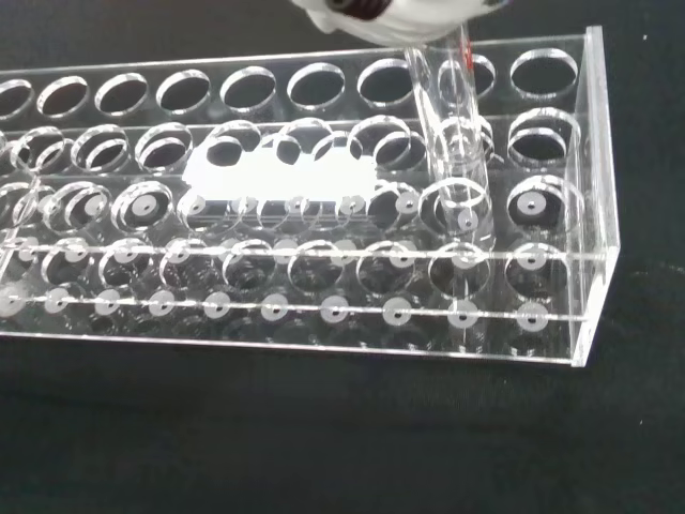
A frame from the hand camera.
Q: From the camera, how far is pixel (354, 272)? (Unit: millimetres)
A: Approximately 230 millimetres.
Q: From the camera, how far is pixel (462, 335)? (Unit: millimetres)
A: Approximately 233 millimetres.
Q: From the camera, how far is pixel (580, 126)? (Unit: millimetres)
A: Approximately 191 millimetres.
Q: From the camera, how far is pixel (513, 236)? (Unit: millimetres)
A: Approximately 204 millimetres.
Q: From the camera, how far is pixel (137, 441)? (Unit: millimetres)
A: Approximately 235 millimetres.
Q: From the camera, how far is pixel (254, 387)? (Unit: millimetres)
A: Approximately 238 millimetres.
